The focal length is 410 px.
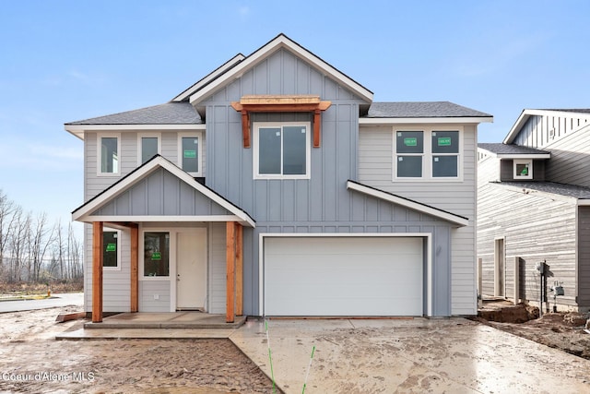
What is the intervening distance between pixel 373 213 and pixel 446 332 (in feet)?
10.6

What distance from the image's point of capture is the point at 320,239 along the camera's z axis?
34.9 ft

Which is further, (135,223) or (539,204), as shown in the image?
(539,204)

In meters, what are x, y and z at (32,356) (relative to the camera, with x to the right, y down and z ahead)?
(-4.62, 2.81, 7.24)

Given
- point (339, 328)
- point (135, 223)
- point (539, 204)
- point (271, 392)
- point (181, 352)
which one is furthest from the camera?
point (539, 204)

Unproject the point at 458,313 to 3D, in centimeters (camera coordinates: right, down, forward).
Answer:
(419, 297, 1052)

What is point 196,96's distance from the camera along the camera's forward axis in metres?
10.5

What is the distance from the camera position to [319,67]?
1054cm

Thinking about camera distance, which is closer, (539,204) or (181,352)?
(181,352)

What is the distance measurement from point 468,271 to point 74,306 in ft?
42.0

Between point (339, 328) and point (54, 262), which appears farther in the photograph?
point (54, 262)

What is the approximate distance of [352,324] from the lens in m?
9.62

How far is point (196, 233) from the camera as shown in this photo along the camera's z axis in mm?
11055

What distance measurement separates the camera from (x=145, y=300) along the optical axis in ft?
35.7

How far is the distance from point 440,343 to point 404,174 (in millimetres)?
4692

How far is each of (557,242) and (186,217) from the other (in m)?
11.3

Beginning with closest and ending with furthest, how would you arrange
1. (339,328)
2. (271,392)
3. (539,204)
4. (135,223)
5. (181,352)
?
(271,392) → (181,352) → (339,328) → (135,223) → (539,204)

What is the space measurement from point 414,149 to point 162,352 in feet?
25.5

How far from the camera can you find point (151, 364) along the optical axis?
6629 millimetres

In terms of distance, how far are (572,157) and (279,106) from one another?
11.6 meters

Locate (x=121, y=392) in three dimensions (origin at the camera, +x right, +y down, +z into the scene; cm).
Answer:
(-231, 259, 545)

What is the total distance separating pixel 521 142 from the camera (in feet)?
61.7

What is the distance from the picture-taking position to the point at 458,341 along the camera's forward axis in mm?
7844
